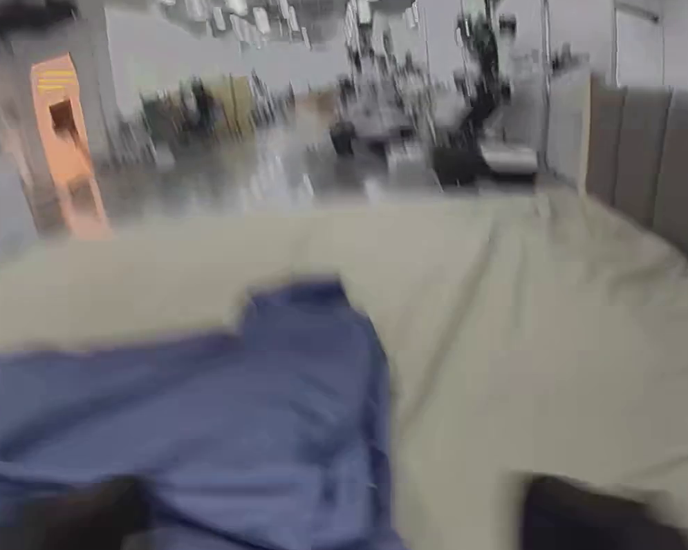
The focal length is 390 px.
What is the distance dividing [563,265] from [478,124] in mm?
2113

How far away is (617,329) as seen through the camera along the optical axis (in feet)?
1.418

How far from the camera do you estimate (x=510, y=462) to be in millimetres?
288

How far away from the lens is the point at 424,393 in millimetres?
371

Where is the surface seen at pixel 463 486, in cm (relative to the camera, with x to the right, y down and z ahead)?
(9.7, 16.6, 27.4)

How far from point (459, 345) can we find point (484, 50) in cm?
244.6

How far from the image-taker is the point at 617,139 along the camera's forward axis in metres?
0.828

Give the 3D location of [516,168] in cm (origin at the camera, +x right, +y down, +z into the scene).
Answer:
(109.4, -68.6, 230.4)

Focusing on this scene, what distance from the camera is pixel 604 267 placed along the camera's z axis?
1.904ft

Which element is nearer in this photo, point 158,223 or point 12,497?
point 12,497

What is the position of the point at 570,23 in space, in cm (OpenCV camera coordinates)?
(169.3, -192.0, 226.0)

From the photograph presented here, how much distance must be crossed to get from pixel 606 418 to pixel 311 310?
0.352 metres

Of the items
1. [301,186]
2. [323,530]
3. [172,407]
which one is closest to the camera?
[323,530]

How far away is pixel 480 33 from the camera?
2.111 meters

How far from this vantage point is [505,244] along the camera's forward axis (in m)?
0.687

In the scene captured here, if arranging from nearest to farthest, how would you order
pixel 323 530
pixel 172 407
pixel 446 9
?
pixel 323 530, pixel 172 407, pixel 446 9

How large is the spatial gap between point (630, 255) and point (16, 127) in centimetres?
873.6

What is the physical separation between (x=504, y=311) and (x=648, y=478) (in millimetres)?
284

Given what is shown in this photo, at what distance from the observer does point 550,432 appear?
0.311m

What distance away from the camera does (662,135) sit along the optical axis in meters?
0.654

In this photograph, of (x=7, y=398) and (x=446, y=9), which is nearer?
(x=7, y=398)

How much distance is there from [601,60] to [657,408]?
2.680 metres

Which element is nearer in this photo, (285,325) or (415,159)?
(285,325)
